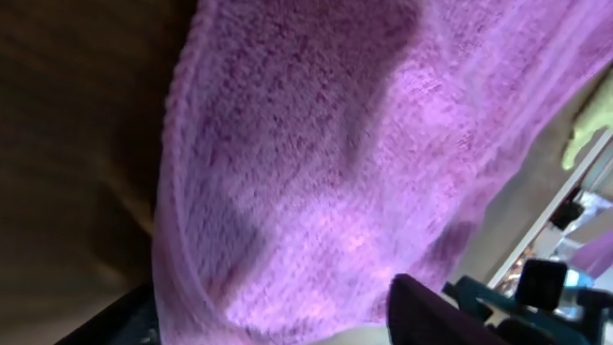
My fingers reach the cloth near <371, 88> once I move 3.1 centimetres right, 4.8 centimetres up and 3.6 centimetres forward.
